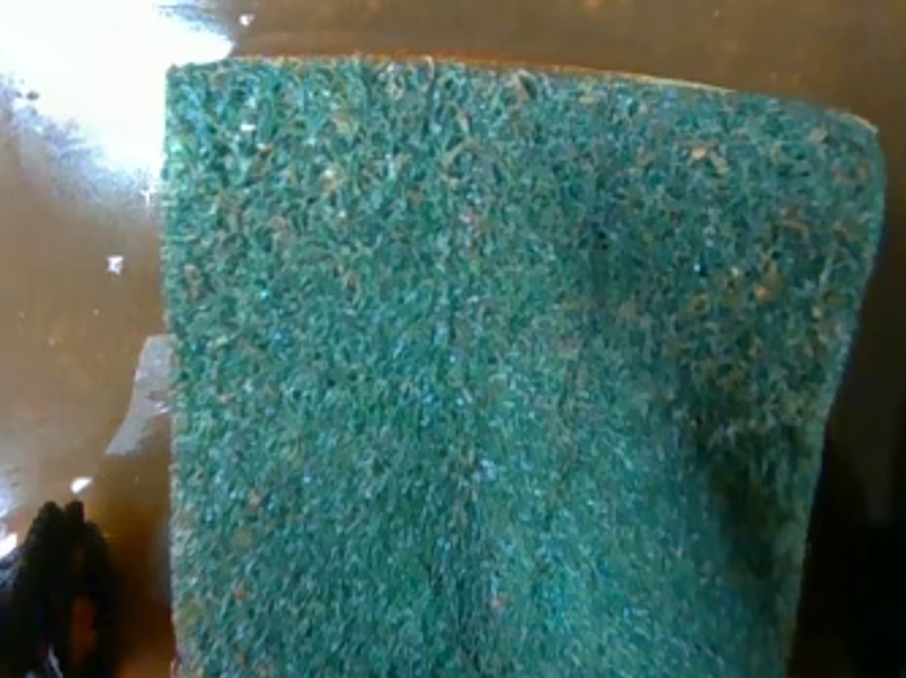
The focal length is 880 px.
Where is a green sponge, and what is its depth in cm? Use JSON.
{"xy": [505, 391], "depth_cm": 7.7}
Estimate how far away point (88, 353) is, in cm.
9.5
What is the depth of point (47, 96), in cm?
9.1
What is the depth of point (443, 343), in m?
0.077
